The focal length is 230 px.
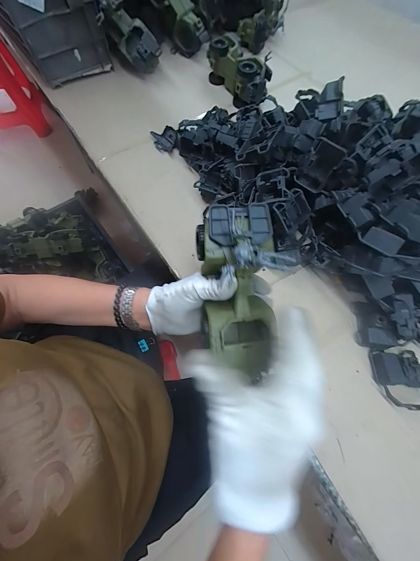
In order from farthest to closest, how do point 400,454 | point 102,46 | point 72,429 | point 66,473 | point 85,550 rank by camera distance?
point 102,46
point 400,454
point 72,429
point 66,473
point 85,550

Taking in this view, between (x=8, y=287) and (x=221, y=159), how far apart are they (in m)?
0.393

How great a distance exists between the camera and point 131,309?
30.1cm

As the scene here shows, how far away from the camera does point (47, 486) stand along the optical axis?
0.192 metres

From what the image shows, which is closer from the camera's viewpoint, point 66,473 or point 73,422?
point 66,473

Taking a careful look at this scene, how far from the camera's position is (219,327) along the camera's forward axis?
250 mm

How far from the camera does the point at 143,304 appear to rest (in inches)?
11.55

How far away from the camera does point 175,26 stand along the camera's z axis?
0.565 m

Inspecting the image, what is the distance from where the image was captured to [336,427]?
1.054ft

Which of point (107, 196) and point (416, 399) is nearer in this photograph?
point (416, 399)

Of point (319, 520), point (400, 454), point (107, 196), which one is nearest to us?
point (400, 454)

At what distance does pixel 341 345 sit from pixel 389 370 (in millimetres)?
62

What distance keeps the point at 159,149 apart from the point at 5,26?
46.1cm

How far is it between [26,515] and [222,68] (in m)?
0.799

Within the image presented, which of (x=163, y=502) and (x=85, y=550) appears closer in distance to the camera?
(x=85, y=550)

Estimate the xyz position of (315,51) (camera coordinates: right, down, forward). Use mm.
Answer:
(361, -790, 751)

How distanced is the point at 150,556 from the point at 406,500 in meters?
0.917

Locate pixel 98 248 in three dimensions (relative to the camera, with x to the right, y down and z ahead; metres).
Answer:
(-0.374, -0.111, 0.761)

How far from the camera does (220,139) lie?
423 millimetres

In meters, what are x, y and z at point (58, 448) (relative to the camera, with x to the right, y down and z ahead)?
(-0.134, 0.146, 0.210)

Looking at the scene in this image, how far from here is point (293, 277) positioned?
1.294 feet

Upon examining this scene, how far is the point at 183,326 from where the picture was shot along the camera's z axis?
0.296 metres

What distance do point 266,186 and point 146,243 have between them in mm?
910
